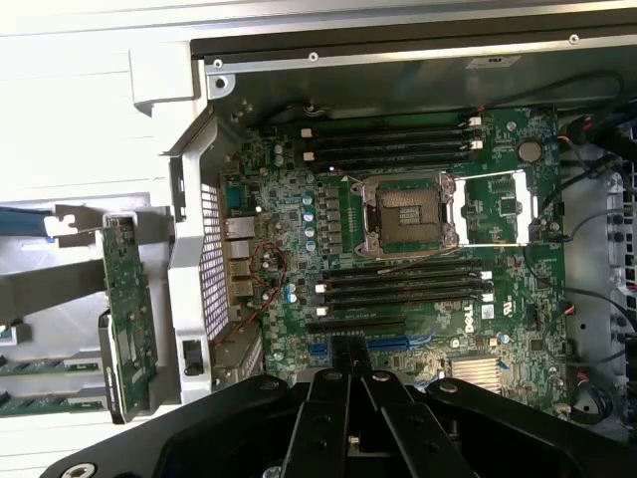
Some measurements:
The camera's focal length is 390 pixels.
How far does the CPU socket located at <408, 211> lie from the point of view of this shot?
about 35.5 centimetres
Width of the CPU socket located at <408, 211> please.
about 7.9 centimetres
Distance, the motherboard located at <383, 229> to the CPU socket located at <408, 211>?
about 2.8 centimetres
